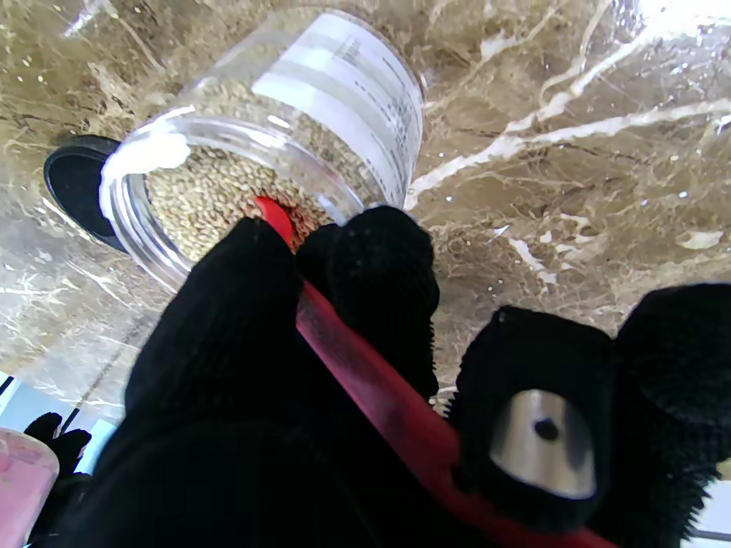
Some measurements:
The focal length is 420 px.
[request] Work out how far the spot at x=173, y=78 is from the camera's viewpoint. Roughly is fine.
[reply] Approximately 19 cm.
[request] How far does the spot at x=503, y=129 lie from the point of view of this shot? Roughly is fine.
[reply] Approximately 17 cm.
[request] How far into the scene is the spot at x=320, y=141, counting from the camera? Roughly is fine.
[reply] Approximately 11 cm.
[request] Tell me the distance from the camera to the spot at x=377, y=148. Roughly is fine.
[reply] Approximately 12 cm.
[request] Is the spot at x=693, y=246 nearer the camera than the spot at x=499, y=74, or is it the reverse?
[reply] The spot at x=499, y=74.
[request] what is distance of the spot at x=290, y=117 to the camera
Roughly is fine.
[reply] Approximately 11 cm.
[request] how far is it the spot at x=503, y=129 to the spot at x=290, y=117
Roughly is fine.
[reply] Approximately 10 cm.
